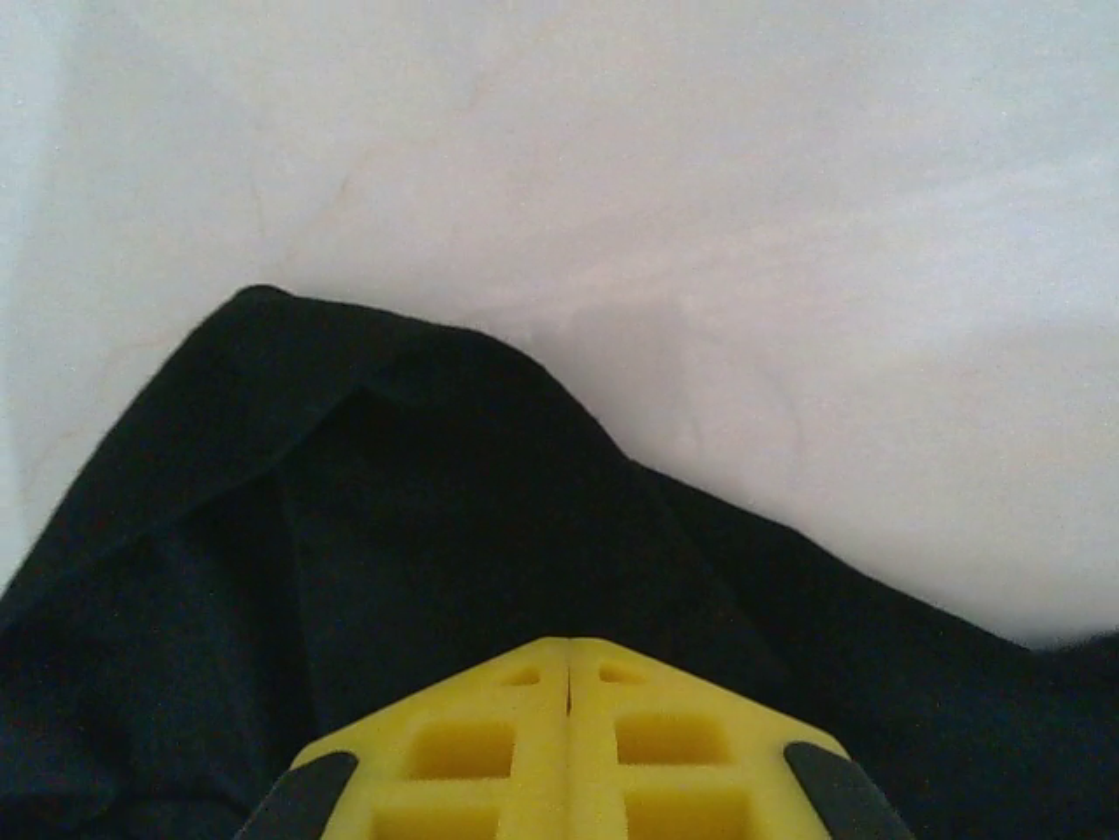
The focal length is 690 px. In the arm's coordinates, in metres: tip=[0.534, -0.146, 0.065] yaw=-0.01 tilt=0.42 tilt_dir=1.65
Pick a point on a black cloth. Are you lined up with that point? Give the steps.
Black cloth: pixel (352, 527)
Going straight down, the gripper lands at: (577, 620)
Offset right in the image ≈ -0.039 m
Offset up in the image ≈ 0.016 m
Image right, in the arm's axes = (cos(yaw), sin(yaw)) = (cos(-0.01), sin(-0.01)) = (1.000, -0.010)
Image up, in the arm's axes = (-sin(yaw), cos(yaw)) = (0.010, 1.000)
Move = offset right × image right + offset up × image up = -0.039 × (1.000, -0.010) + 0.016 × (0.010, 1.000) = (-0.039, 0.016) m
Target = tip + move = (0.534, -0.146) + (-0.039, 0.016) = (0.495, -0.130) m
Length of the move = √((-0.039)² + 0.016²) = 0.042 m
Lined up (within 0.02 m)? 0.042 ≥ 0.02, so no
